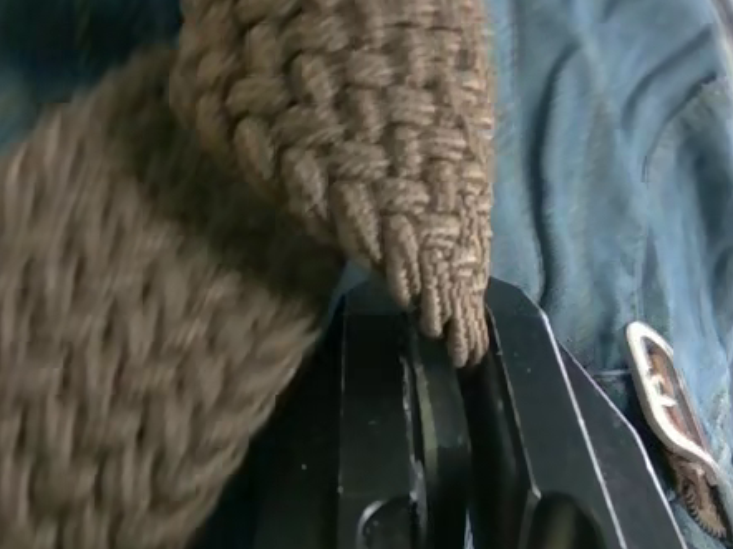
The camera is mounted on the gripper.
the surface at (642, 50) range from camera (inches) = 7.7
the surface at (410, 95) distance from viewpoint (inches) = 2.4
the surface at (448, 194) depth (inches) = 2.4
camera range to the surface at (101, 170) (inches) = 2.4
